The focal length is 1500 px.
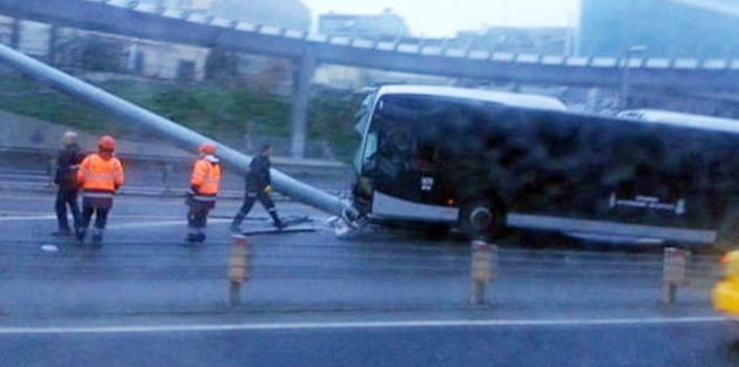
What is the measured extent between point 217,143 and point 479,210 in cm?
597

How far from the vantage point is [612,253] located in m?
19.4

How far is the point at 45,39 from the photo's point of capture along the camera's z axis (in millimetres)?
26406

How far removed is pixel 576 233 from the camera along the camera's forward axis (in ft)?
67.4

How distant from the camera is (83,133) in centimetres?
2541

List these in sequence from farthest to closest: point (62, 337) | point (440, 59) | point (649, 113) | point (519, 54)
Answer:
point (649, 113)
point (440, 59)
point (519, 54)
point (62, 337)

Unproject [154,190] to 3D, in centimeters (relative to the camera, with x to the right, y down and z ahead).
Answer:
(-366, 12, 2545)

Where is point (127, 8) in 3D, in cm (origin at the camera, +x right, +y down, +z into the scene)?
(-340, -245, 2100)

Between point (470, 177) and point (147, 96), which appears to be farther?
point (147, 96)

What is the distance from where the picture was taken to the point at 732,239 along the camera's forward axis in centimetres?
2083

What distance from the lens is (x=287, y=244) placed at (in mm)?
16000

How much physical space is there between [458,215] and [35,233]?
616cm

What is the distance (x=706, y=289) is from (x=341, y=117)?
7.99m

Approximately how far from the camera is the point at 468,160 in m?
19.7

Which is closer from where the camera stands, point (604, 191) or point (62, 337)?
point (62, 337)

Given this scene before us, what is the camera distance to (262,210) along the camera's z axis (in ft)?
70.2

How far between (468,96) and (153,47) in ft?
20.4

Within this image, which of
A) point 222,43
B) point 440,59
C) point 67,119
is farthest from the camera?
point 67,119

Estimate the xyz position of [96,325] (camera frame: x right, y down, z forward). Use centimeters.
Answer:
(-186, 97, 1022)

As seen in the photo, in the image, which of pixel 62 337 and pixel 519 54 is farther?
pixel 519 54

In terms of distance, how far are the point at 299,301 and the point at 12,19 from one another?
14.9 m

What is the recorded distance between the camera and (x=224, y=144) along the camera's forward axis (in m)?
25.5

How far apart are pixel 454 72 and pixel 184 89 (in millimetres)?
10734
